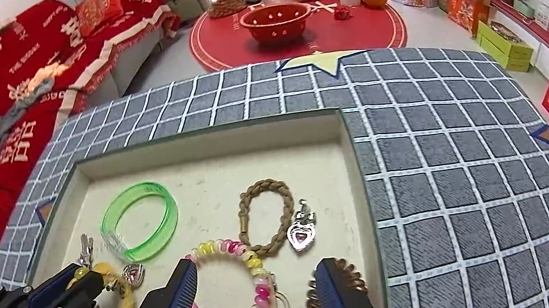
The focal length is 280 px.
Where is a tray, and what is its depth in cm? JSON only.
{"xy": [206, 167], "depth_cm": 25.3}
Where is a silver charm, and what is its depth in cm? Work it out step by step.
Pixel: (301, 233)
Endpoints: (295, 250), (310, 210)
Apparent span = sqrt((310 - 295)^2 + (250 - 210)^2) = 43 px
Actual span: about 3.1 cm
Distance from the camera = focal length * actual span / apparent span = 280 * 3.1 / 43 = 20.2 cm
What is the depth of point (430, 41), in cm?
125.6
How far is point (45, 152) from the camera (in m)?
0.387
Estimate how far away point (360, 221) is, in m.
0.184
